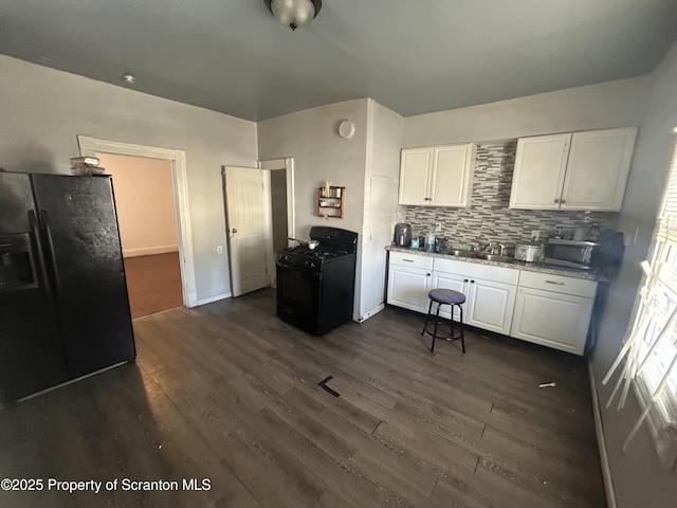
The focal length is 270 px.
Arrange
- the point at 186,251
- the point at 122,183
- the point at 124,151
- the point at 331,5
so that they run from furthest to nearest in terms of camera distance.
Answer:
1. the point at 122,183
2. the point at 186,251
3. the point at 124,151
4. the point at 331,5

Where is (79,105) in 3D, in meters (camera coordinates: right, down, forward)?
(-2.57, -1.48, 2.73)

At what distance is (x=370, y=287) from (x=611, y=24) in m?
2.94

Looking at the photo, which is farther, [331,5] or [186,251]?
[186,251]

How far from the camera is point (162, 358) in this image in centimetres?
264

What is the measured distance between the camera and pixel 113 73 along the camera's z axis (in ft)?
8.59

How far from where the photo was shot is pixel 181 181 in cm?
356

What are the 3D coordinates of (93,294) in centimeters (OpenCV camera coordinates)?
(-205, 34, 229)

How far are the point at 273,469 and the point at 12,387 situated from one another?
2089 mm

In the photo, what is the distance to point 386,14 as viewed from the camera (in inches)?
65.1

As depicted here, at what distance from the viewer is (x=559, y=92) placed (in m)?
2.71

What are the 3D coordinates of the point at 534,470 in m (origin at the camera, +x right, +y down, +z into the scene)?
(1.16, 1.28, 1.63)

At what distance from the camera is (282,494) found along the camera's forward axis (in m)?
1.47

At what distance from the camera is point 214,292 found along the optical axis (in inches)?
161

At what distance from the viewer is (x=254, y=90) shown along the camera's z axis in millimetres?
2953

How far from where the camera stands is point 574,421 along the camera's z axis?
1.98 meters

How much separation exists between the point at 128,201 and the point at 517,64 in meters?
7.64

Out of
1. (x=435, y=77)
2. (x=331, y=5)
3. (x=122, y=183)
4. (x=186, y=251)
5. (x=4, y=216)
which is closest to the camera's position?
(x=331, y=5)

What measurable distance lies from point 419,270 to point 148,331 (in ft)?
10.8

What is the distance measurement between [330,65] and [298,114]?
147 centimetres

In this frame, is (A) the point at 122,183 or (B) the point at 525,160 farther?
(A) the point at 122,183

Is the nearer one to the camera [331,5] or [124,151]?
[331,5]

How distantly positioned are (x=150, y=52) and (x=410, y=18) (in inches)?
80.0
